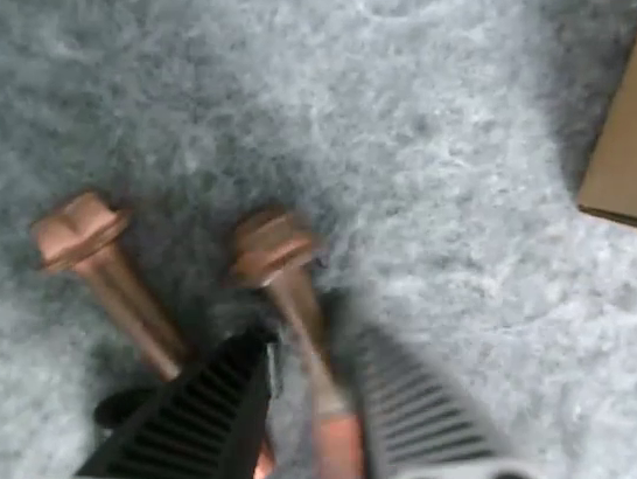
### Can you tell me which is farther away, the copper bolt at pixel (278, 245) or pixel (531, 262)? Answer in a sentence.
Between the copper bolt at pixel (278, 245) and pixel (531, 262), the one lying at greater depth is pixel (531, 262).

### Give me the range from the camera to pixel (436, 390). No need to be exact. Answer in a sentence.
Seen from the camera, pixel (436, 390) lies at a depth of 10 centimetres.

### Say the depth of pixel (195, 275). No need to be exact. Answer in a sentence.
The distance from the camera to pixel (195, 275) is 11 centimetres.

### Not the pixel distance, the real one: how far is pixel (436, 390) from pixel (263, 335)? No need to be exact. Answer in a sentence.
The segment joining pixel (436, 390) and pixel (263, 335) has a length of 4 centimetres.

